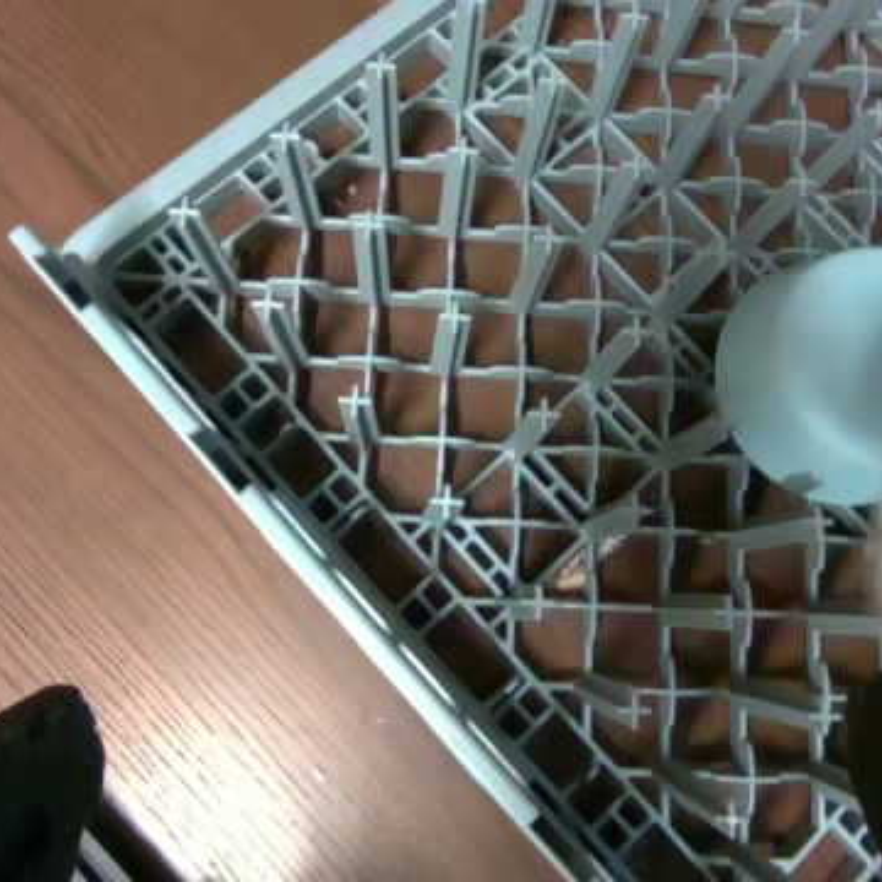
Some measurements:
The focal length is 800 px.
[request] Can you tell me the distance from the gripper's fingers to the light blue bowl at x=844, y=329 in inches? A rough figure will do.
[reply] 12
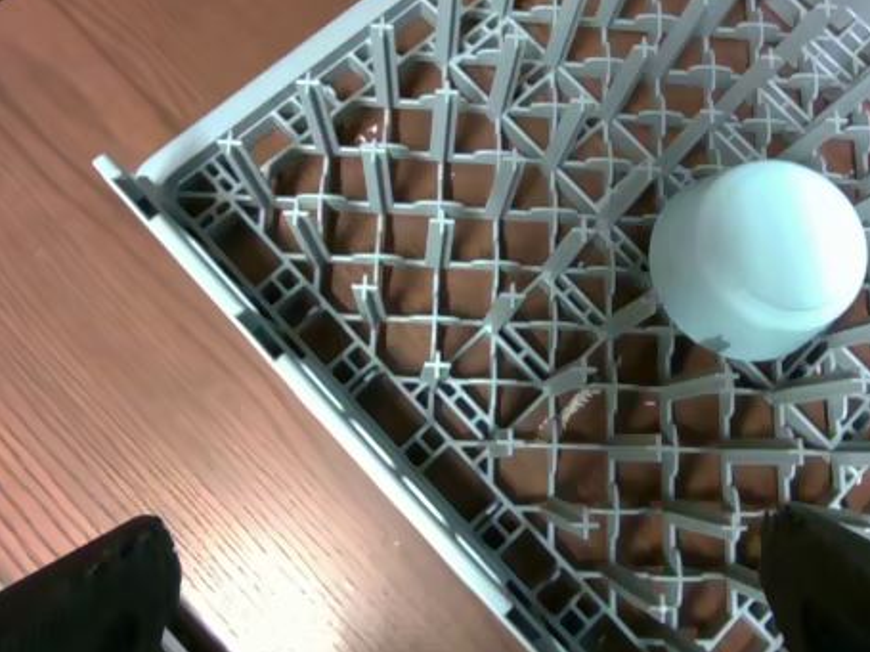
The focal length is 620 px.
[request] Can you tell me the distance from the gripper's fingers to the white cup at x=758, y=241 in inches? A rough figure will do.
[reply] 12
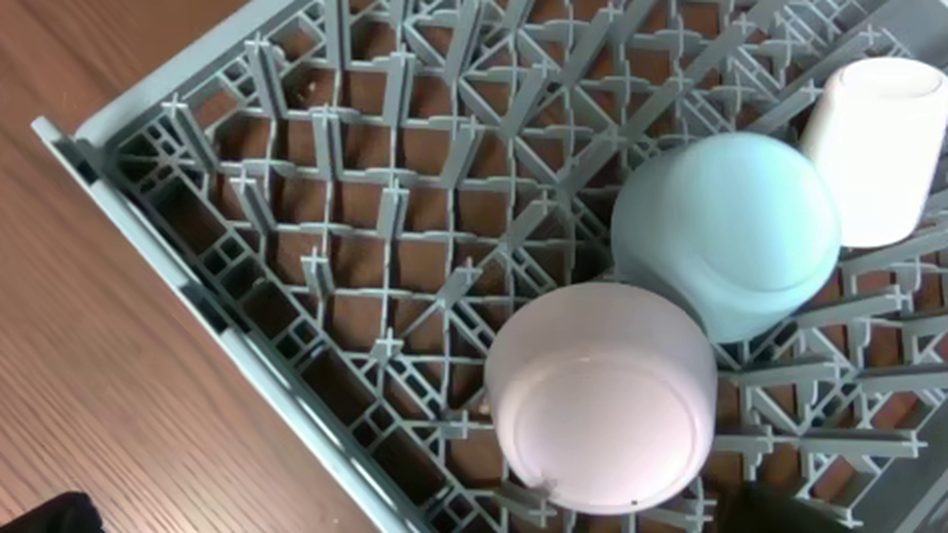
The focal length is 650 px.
[request] Can you tell me the distance from the gripper's fingers to the white cup at x=880, y=119 in inches? A rough figure will do.
[reply] 15
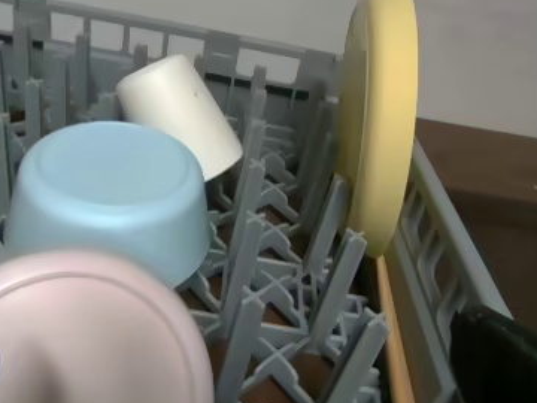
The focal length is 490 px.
[request] Can you tell me the distance from the gripper's fingers to the light blue bowl at x=109, y=196 in inches? A rough figure will do.
[reply] 6
